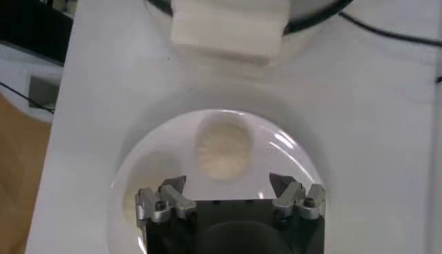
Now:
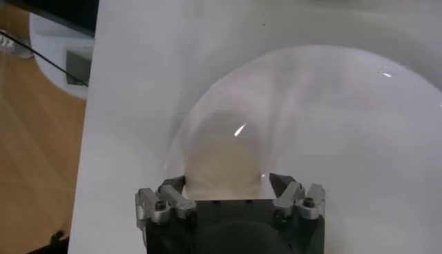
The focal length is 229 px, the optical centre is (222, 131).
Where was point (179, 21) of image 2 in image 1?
[126, 83]
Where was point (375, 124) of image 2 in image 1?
[264, 162]
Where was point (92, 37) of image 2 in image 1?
[58, 66]
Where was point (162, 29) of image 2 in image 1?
[113, 88]
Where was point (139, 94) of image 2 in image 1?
[93, 137]
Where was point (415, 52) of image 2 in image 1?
[291, 112]
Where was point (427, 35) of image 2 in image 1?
[298, 101]
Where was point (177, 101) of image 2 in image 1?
[123, 143]
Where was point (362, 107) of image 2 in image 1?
[256, 150]
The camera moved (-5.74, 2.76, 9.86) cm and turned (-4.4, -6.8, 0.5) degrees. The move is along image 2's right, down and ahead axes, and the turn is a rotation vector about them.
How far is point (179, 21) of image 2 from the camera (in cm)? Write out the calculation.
Same point in image 1: (126, 83)
Lens distortion: small
Corrected for the turn = (126, 83) rotated by (4.4, 6.8, -0.5) degrees = (155, 67)
Disparity in y = 67 − 21 = 46 px
Pixels from centre = 67 − 131 = -64 px
Depth = (focal length × move down − pixels from centre × move ahead) ÷ disparity = (229 × 2.76 − (-64) × 9.86) ÷ 46 = (632.04 − (-631.04)) ÷ 46 = 1263.08 ÷ 46 = 27.5 cm
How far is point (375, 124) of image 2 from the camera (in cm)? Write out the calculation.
Same point in image 1: (264, 162)
Lens distortion: small
Corrected for the turn = (264, 162) rotated by (4.4, 6.8, -0.5) degrees = (293, 144)
Disparity in x = 293 − 375 = -82 px
Pixels from centre = 293 − 222 = 71 px
Depth = (focal length × move right − pixels from centre × move ahead) ÷ disparity = (229 × (-5.74) − 71 × 9.86) ÷ (-82) = (-1314.46 − 700.06) ÷ (-82) = -2014.52 ÷ (-82) = 24.6 cm
